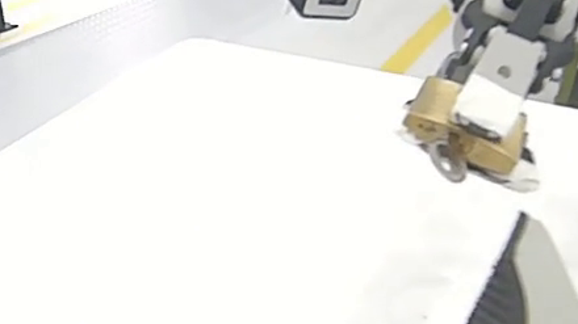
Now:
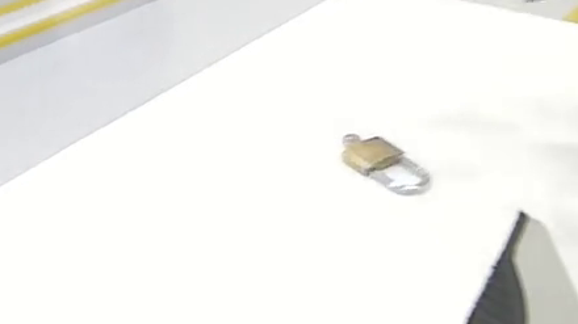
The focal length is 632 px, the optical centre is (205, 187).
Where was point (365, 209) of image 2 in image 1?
[204, 255]
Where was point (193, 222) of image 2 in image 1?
[39, 282]
